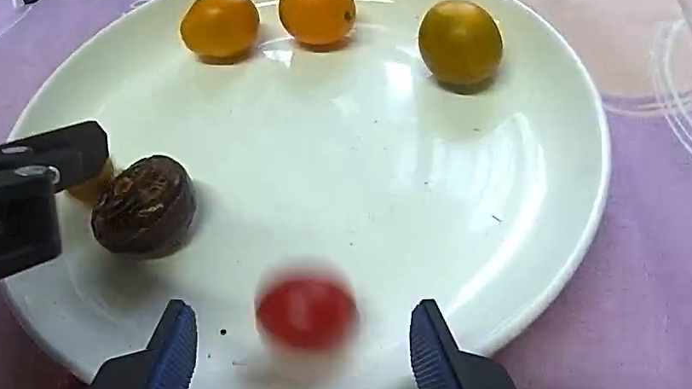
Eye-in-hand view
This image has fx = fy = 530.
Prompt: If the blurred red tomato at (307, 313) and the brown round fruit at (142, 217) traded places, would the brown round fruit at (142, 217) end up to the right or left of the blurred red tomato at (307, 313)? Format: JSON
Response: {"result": "right"}

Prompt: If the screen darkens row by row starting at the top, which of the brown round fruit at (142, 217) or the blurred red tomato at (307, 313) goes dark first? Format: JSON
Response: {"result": "the brown round fruit"}

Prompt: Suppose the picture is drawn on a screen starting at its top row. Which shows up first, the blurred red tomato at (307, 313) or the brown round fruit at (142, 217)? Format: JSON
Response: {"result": "the brown round fruit"}

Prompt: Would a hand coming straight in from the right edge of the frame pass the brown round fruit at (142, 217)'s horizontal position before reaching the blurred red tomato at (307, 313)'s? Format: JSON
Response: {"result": "no"}

